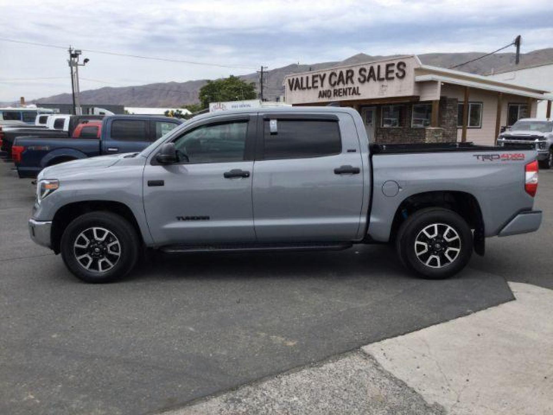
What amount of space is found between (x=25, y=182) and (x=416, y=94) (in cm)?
1672

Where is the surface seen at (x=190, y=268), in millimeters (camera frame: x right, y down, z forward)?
(-1006, 718, 6129)

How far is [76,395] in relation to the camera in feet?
10.9

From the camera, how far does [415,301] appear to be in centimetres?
498

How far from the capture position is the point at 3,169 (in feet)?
64.5

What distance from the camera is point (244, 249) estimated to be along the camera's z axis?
17.9 feet

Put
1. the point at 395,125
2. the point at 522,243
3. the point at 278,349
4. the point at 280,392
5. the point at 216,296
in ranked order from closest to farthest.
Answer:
the point at 280,392 → the point at 278,349 → the point at 216,296 → the point at 522,243 → the point at 395,125

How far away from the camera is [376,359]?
3.79 metres

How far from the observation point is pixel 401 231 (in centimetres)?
552

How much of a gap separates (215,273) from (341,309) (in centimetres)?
173

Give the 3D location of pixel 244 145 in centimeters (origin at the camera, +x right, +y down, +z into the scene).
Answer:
(-34, -65, 550)

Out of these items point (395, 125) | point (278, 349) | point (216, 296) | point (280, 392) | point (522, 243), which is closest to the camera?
point (280, 392)

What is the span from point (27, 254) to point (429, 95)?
2033cm

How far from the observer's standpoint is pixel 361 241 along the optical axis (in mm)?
5668

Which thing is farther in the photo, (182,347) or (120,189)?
(120,189)

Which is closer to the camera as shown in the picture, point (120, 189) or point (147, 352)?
point (147, 352)

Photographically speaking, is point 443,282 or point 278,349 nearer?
point 278,349

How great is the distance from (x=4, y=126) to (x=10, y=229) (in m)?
17.1

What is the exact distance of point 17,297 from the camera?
203 inches

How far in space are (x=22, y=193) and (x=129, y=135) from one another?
12.8 ft

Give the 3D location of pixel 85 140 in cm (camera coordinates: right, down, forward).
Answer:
(-395, -139, 1081)

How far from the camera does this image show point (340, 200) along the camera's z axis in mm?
5402

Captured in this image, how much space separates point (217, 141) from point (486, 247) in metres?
4.07
